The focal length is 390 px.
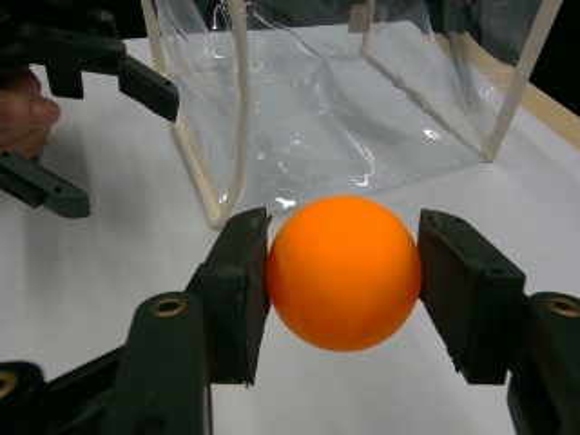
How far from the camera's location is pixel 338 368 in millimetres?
206

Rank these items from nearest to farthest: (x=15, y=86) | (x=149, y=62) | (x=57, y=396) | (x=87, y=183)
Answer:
(x=57, y=396)
(x=15, y=86)
(x=87, y=183)
(x=149, y=62)

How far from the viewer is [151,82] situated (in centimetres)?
23.0

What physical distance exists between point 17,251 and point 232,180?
0.14 metres

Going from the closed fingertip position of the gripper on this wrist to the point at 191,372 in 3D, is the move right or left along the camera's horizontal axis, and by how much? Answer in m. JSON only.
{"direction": "left", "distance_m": 0.028}

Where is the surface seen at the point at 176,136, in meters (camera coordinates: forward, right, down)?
(0.323, -0.091, -0.065)

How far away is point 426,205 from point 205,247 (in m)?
0.17

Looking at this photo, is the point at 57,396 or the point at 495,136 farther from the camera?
the point at 495,136

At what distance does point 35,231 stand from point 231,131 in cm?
15.8

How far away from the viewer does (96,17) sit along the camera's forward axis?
23.3 cm

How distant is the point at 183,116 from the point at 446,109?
0.25 meters

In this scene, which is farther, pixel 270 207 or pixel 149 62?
pixel 149 62

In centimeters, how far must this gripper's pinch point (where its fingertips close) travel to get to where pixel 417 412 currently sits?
13.1

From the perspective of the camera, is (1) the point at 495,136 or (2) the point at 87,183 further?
(1) the point at 495,136

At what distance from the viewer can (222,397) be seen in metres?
0.19

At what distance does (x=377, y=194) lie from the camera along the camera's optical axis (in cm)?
29.7

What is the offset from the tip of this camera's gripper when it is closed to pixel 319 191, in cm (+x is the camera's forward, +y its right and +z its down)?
(18.3, 0.8, -2.8)

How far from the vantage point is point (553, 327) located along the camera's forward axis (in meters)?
0.06

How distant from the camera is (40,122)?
0.23 meters

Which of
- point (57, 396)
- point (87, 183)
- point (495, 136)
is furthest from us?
point (495, 136)

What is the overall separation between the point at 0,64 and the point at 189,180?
0.12 metres

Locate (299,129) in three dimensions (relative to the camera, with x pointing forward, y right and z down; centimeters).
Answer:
(34.4, 0.9, -7.7)

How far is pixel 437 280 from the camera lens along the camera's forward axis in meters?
0.09

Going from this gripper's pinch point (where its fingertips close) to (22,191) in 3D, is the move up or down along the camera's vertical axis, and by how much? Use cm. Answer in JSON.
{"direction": "up", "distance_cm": 2.1}

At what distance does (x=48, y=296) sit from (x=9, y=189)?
66mm

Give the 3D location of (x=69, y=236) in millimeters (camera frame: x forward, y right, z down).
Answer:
(250, -136, 12)

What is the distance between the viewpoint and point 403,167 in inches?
12.65
